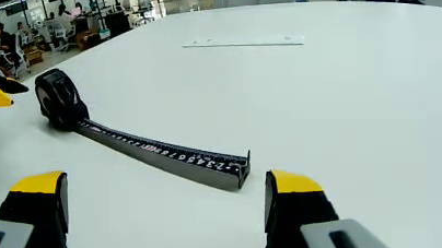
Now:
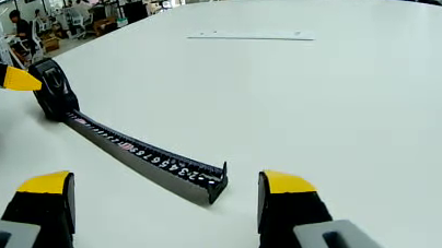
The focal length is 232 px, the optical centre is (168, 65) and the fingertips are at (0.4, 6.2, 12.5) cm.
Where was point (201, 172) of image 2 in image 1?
[227, 162]
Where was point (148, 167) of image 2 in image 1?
[175, 164]
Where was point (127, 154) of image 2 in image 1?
[152, 155]
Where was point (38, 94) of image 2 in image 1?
[46, 105]
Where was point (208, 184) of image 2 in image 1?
[236, 171]
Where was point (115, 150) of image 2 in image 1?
[138, 153]
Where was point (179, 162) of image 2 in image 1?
[205, 156]
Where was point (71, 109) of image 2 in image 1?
[82, 118]
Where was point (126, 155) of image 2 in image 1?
[151, 156]
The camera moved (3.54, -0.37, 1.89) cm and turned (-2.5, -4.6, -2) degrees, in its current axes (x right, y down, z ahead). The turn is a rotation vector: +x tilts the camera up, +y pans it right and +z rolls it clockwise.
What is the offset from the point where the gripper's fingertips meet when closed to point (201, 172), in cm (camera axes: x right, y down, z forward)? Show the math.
Same point in image 1: (227, 162)
Lens distortion: large, but it has little effect on this depth
Corrected for the turn = (227, 162) rotated by (2.5, 4.6, 2) degrees = (243, 155)
Disparity in x = 243 - 201 = 42 px
Pixels from centre = 243 - 168 = 75 px
Depth = (focal length × move right - pixels from centre × move ahead) / disparity = (232 × 3.54 - 75 × 1.89) / 42 = (821.28 - 141.75) / 42 = 679.53 / 42 = 16.2 cm
Right of the camera ≈ 2.5 cm
Down from the camera ≈ 8.2 cm
From the fingertips = (right, down, depth) - fingertips = (2.5, 8.2, 16.2) - (0.4, 6.2, 12.5) = (2.1, 2.0, 3.7) cm
Between the fingers? no
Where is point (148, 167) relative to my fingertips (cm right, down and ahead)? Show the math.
Same point in image 1: (175, 164)
Lens distortion: small
Corrected for the turn = (175, 164) rotated by (2.5, 4.6, 2) degrees = (190, 153)
Disparity in x = 190 - 148 = 42 px
Pixels from centre = 190 - 168 = 22 px
Depth = (focal length × move right - pixels from centre × move ahead) / disparity = (232 × 3.54 - 22 × 1.89) / 42 = (821.28 - 41.58) / 42 = 779.7 / 42 = 18.6 cm
Right of the camera ≈ -1.7 cm
Down from the camera ≈ 8.8 cm
From the fingertips = (right, down, depth) - fingertips = (-1.7, 8.8, 18.6) - (0.4, 6.2, 12.5) = (-2.1, 2.6, 6.1) cm
Between the fingers? no
